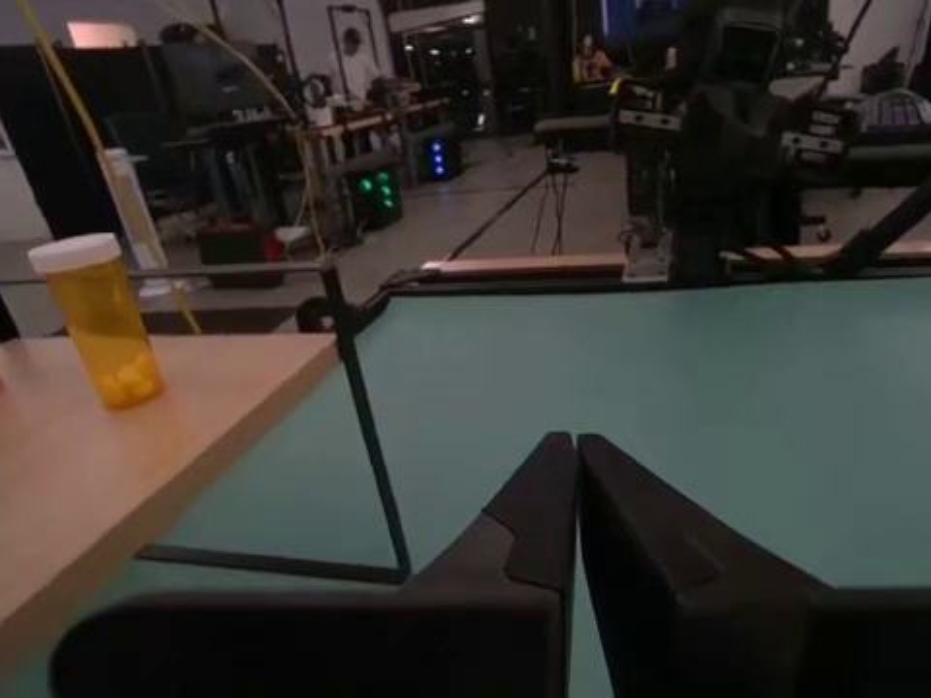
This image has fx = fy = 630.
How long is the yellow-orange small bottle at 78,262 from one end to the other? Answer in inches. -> 2.5 inches.
